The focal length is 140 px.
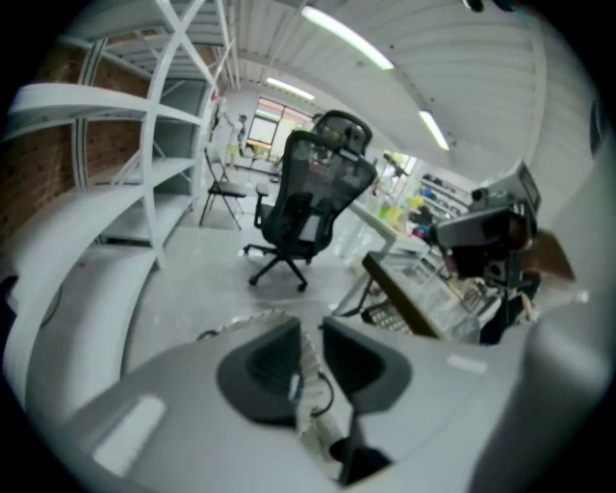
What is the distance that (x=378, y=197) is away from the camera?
0.853 meters

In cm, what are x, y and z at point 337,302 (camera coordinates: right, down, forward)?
(24.4, 48.6, 118.6)

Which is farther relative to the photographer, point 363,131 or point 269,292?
point 269,292

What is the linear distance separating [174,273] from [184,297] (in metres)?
0.215

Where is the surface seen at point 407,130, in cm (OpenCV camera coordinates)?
(245.7, -289.1, 261.8)

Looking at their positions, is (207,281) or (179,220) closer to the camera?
(207,281)

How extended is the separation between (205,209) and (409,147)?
17.497 ft

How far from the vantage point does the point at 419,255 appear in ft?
2.997

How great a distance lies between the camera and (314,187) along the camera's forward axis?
2.347 feet

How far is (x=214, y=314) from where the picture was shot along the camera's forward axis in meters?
0.727

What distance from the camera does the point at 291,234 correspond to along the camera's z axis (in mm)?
826

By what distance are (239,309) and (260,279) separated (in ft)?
1.005

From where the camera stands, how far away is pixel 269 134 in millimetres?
3955

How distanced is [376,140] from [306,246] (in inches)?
197.76

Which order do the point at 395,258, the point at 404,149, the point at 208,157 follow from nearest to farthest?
the point at 395,258
the point at 208,157
the point at 404,149

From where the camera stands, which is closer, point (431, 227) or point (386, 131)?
point (431, 227)

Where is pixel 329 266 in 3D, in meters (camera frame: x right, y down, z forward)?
(0.234, 0.225, 1.613)

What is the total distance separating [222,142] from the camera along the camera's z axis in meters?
3.174

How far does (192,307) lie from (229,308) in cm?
22.5

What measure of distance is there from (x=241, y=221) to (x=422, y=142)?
15.103 feet

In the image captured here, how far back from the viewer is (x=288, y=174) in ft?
2.061

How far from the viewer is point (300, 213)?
31.83 inches

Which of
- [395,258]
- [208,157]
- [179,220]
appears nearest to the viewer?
[395,258]
